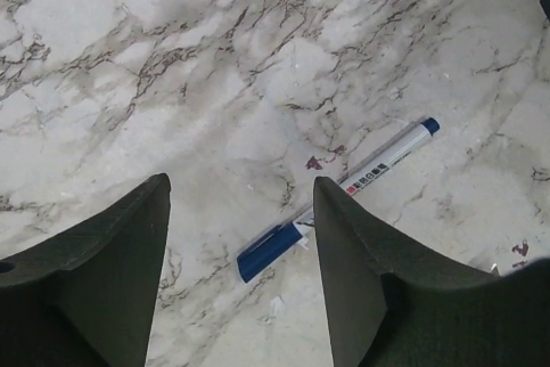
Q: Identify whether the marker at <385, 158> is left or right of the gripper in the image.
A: Right
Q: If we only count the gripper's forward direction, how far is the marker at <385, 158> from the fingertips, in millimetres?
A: Approximately 72 millimetres
